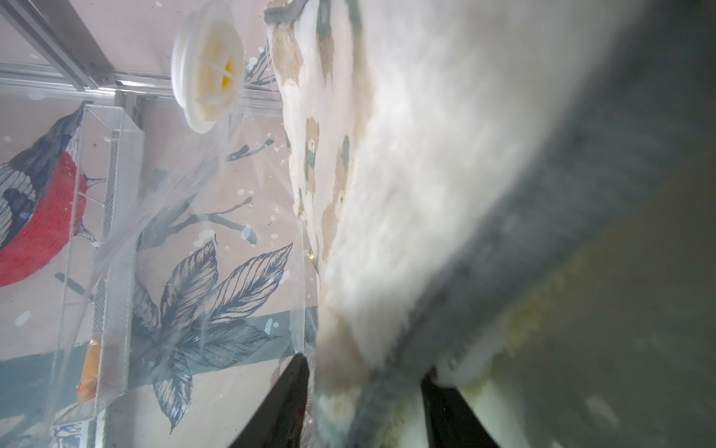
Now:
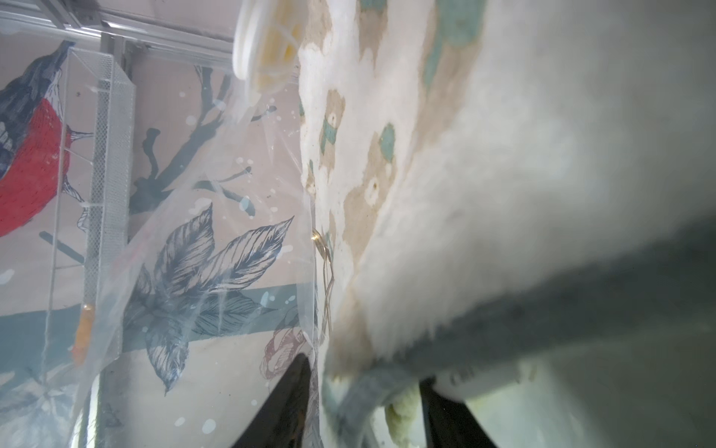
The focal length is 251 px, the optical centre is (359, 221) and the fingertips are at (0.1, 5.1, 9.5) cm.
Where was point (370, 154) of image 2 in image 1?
[337, 169]
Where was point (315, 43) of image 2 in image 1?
[292, 79]
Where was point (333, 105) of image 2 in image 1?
[311, 132]
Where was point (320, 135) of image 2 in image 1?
[304, 163]
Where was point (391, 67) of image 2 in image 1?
[339, 82]
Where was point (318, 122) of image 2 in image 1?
[301, 150]
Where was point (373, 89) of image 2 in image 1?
[333, 108]
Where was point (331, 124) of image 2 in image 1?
[311, 150]
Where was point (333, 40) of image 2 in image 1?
[306, 73]
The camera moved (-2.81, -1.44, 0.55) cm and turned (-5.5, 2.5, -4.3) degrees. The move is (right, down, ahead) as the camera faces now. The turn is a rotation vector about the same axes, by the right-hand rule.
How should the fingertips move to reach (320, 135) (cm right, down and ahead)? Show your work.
In image 1: (304, 163)
Lens distortion: small
Corrected for the turn = (304, 163) rotated by (5.5, -2.5, 4.3) degrees = (296, 132)
Shift in x = 296 - 320 = -24 px
Pixels from centre = 296 - 359 = -63 px
Depth = (focal length * move right - pixels from centre * move ahead) / shift = (251 * (-2.81) - (-63) * 0.55) / (-24) = (-705.31 - (-34.65)) / (-24) = -670.66 / (-24) = 27.9 cm
Right of the camera: about -4.4 cm
Down from the camera: about -8.9 cm
Offset = (right, down, depth) - fingertips = (-4.4, -8.9, 27.9) - (0.1, 5.1, 9.5) = (-4.5, -14.0, 18.4) cm
Would closing now pinch that exact spot? no
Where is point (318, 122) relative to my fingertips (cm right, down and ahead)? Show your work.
In image 1: (301, 150)
Lens distortion: small
Corrected for the turn = (301, 150) rotated by (5.5, -2.5, 4.3) degrees = (294, 117)
Shift in x = 294 - 318 = -24 px
Pixels from centre = 294 - 359 = -65 px
Depth = (focal length * move right - pixels from centre * move ahead) / shift = (251 * (-2.81) - (-65) * 0.55) / (-24) = (-705.31 - (-35.75)) / (-24) = -669.56 / (-24) = 27.9 cm
Right of the camera: about -4.5 cm
Down from the camera: about -10.3 cm
Offset = (right, down, depth) - fingertips = (-4.5, -10.3, 27.9) - (0.1, 5.1, 9.5) = (-4.6, -15.4, 18.4) cm
Would closing now pinch that exact spot? no
